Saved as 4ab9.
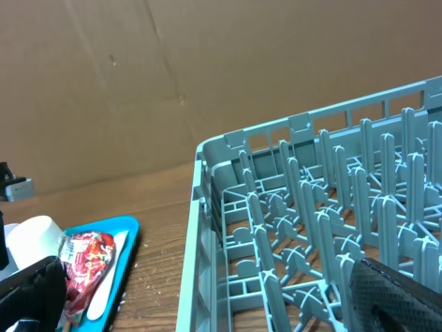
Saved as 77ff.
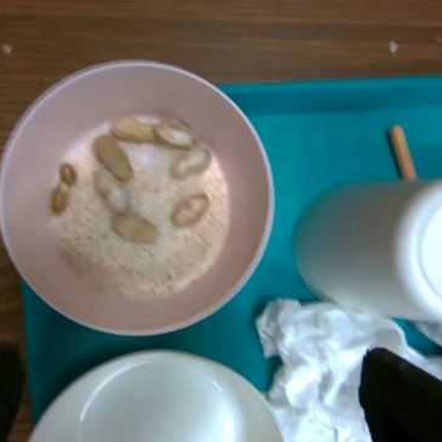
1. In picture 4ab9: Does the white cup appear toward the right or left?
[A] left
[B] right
A
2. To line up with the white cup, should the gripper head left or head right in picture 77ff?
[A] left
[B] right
B
